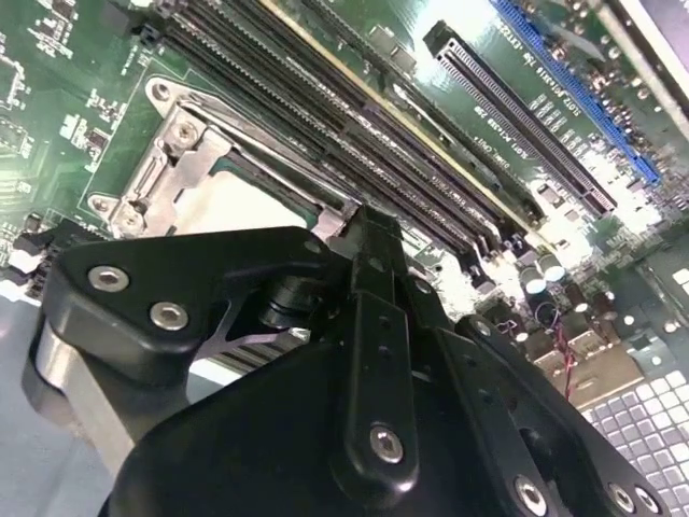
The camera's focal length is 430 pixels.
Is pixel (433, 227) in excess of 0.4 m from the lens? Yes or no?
no
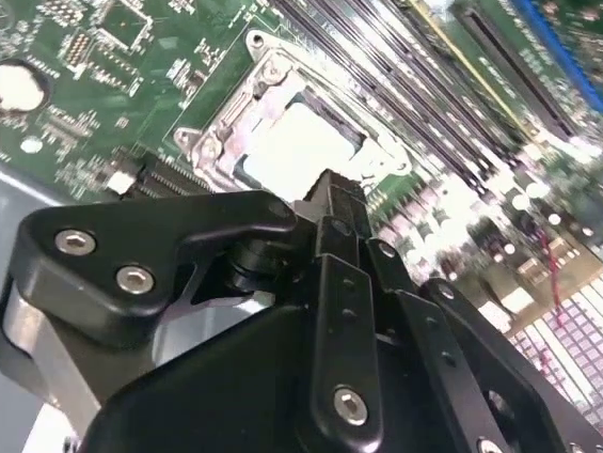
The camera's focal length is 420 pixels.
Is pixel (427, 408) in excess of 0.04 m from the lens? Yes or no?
yes
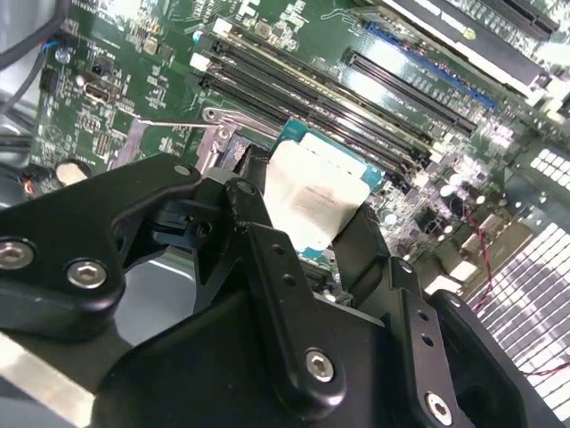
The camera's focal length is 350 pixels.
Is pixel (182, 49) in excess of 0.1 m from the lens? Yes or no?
yes
